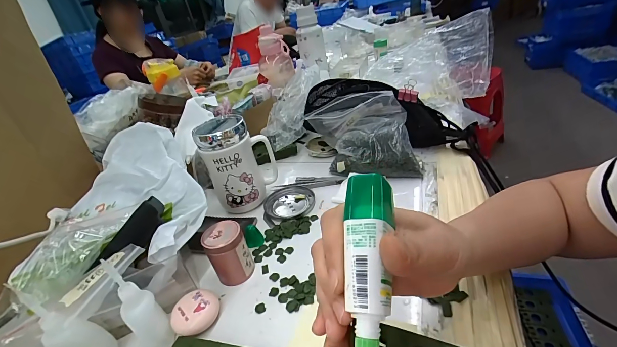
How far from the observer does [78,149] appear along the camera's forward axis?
1.663 ft

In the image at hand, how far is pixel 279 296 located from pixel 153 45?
1593 millimetres

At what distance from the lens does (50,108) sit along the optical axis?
0.468m

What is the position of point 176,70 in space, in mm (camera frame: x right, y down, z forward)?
(-397, -311, 886)

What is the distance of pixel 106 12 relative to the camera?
1.268 m

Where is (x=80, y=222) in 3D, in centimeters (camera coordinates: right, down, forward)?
(-27.2, 5.9, 35.2)

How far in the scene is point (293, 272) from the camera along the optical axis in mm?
347

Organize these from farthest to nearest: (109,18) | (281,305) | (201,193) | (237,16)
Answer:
(237,16) > (109,18) > (201,193) > (281,305)

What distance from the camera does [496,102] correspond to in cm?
184.5

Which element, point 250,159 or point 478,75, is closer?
point 250,159

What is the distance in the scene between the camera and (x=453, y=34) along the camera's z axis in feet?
2.117

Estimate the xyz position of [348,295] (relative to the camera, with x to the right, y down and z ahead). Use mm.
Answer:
(20, 62, 151)

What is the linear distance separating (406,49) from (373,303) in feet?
2.202

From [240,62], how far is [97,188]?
819mm

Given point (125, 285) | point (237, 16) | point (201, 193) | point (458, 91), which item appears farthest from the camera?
point (237, 16)

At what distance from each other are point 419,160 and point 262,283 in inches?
12.92

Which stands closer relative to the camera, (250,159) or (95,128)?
(250,159)

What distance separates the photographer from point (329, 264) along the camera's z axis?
0.166m

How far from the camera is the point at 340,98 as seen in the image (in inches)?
19.69

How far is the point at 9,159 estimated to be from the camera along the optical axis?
0.437 metres

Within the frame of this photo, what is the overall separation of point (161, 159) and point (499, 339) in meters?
0.428

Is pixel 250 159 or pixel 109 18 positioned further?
pixel 109 18

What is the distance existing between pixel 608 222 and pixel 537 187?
0.242 ft
